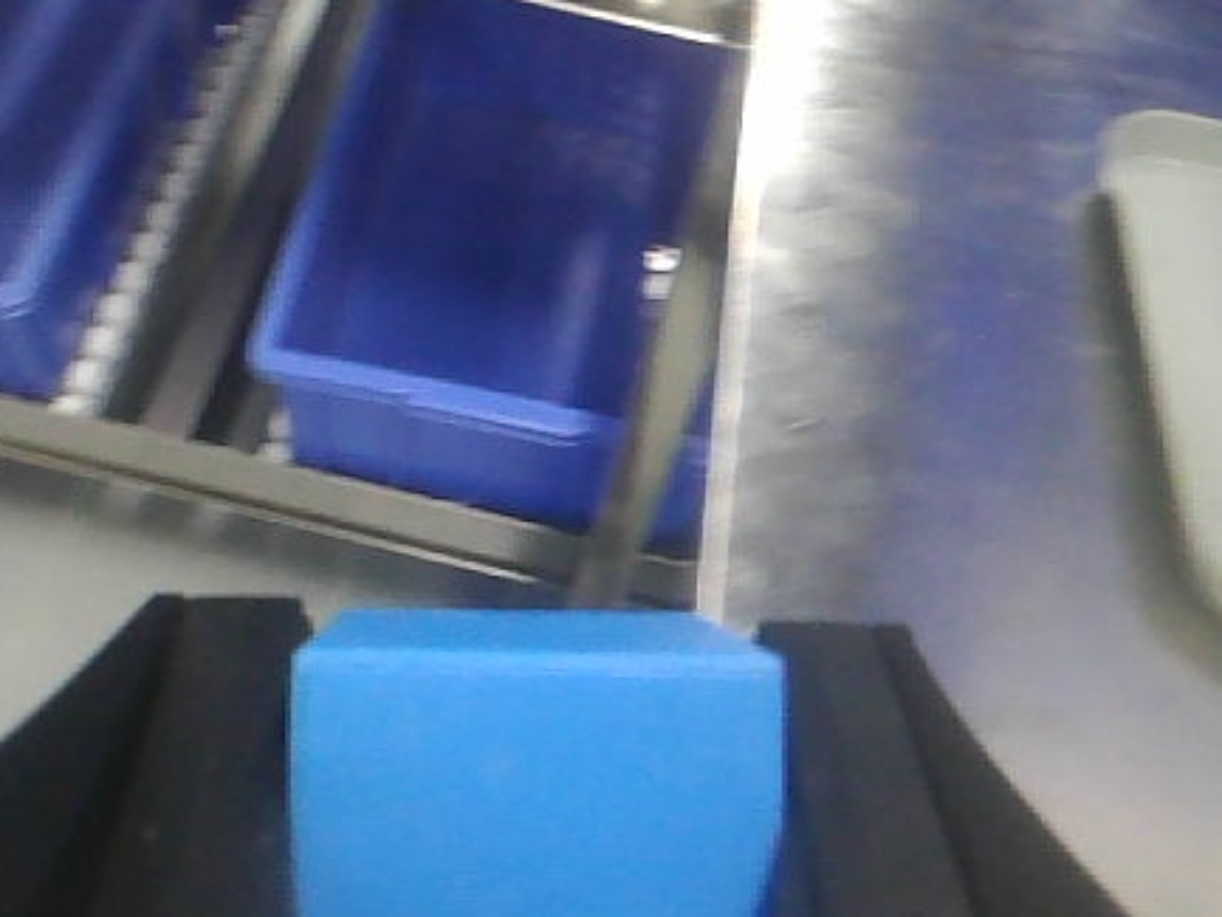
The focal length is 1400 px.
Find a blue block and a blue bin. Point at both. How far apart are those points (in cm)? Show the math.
Blue block: at (537, 799), depth ≈ 9.6 cm
Blue bin: at (450, 334), depth ≈ 108.0 cm
Offset across the image ≈ 9.3 cm
Depth offset = 108.0 − 9.6 = 98.4 cm
Distance = √(offset across the image² + depth offset²) = √(9.3² + 98.4²) = 98.8 cm
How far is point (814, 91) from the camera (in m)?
0.534
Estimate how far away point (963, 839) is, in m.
0.089
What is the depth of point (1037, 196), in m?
0.510
